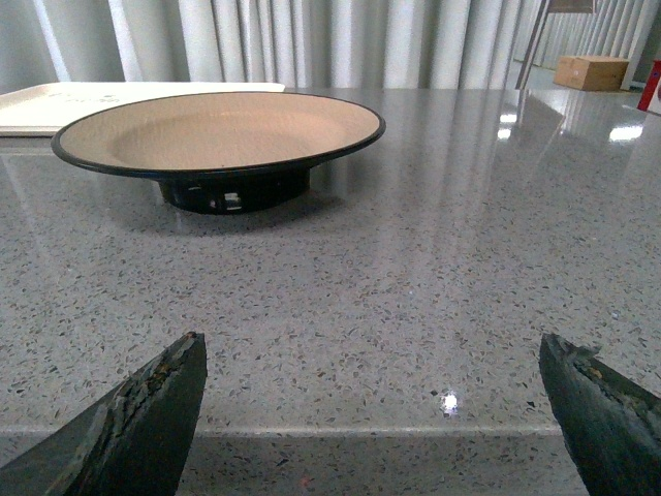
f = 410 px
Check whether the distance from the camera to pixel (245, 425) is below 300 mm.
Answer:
yes
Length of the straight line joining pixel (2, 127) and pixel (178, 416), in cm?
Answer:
48.8 cm
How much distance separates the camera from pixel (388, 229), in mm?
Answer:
255 mm
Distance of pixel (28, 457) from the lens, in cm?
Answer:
6.3 cm
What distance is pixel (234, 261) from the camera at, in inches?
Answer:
8.6 in
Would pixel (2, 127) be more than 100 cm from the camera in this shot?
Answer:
no
